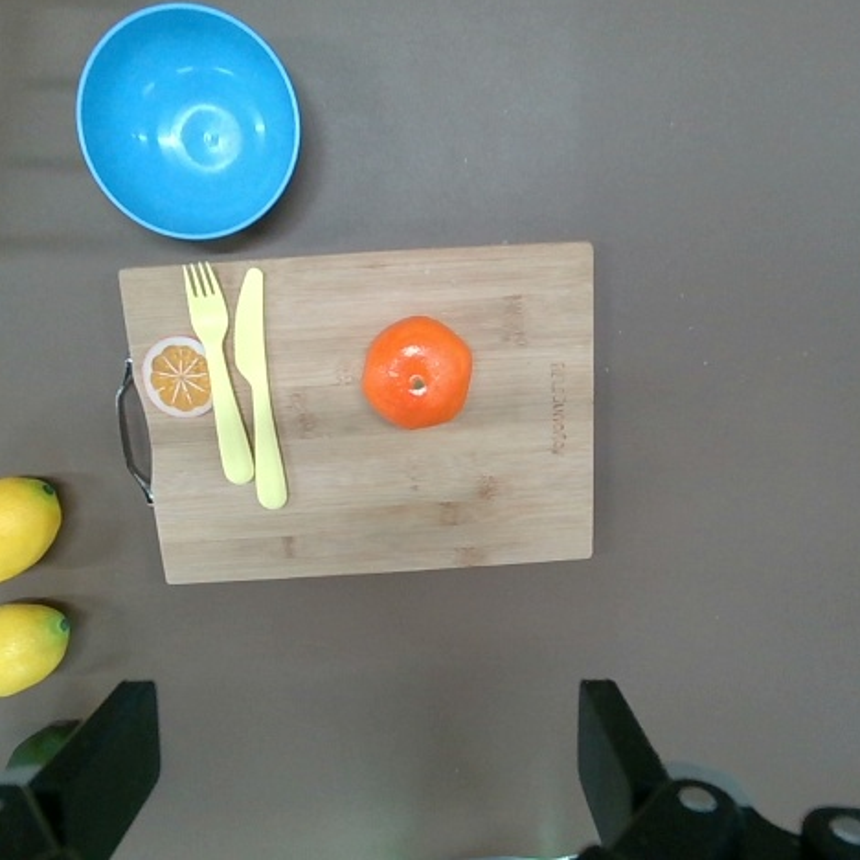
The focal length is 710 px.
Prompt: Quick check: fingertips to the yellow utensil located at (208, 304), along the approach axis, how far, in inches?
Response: 13.3in

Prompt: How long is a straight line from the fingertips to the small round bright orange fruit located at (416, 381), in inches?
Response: 12.1in

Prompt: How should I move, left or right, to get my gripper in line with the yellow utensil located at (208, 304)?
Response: Left

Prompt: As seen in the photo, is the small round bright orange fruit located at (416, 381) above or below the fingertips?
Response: Above

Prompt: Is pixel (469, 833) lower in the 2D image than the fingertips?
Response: Yes

